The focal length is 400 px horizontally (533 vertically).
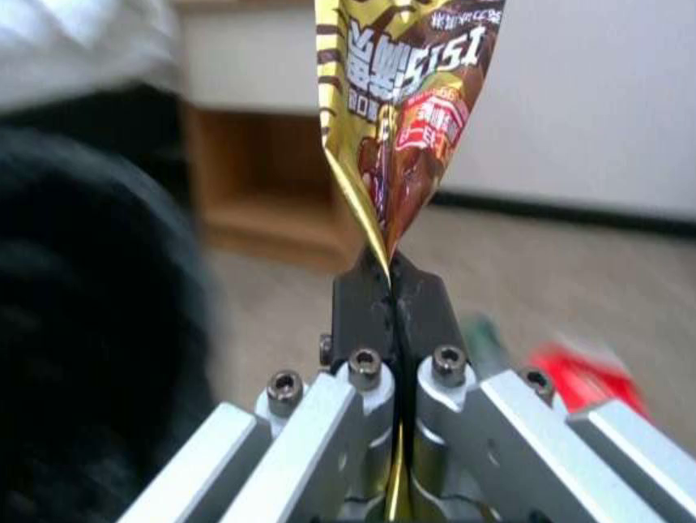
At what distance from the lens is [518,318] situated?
73.2 cm

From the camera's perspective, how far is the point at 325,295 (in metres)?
0.81

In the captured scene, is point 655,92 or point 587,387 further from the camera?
point 655,92

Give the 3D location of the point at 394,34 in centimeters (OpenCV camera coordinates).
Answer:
(1.6, -6.0, 13.8)

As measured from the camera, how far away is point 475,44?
0.14 meters

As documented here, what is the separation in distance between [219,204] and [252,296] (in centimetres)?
29.1

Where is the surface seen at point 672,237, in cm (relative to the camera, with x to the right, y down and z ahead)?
(76.3, -4.3, 92.0)

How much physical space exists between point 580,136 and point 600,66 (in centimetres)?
12.0

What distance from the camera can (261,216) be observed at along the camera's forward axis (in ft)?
3.11

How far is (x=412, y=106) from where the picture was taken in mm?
136

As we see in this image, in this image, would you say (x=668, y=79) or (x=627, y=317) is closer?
(x=627, y=317)

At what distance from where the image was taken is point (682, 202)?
90.4cm

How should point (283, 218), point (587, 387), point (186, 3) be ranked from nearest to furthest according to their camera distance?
point (587, 387) < point (186, 3) < point (283, 218)

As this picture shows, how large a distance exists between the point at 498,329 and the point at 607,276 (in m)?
0.30

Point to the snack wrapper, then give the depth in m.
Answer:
[406,109], 0.137 m

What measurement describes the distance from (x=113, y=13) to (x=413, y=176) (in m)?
0.76

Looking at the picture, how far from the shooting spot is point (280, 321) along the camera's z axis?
0.75 m

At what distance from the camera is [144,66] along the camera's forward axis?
0.81 m
